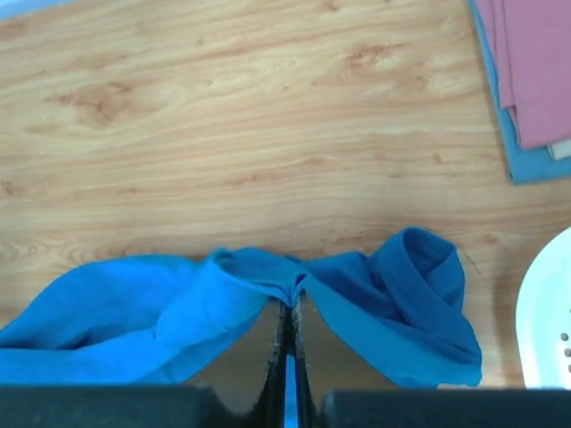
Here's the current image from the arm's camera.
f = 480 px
the point at (468,361) observed depth = 34.2 centimeters.
the point at (525,320) camera distance = 29.7 centimeters.
the point at (498,187) → the point at (329,138) length = 15.8 centimeters.
the point at (475,34) to the point at (134,288) dist = 39.7 centimeters.
viewer distance to the point at (329,138) = 46.4 centimeters.
dist the point at (525,320) to the point at (506,75) = 18.7 centimeters.
viewer distance to the point at (506,75) = 36.7 centimeters.
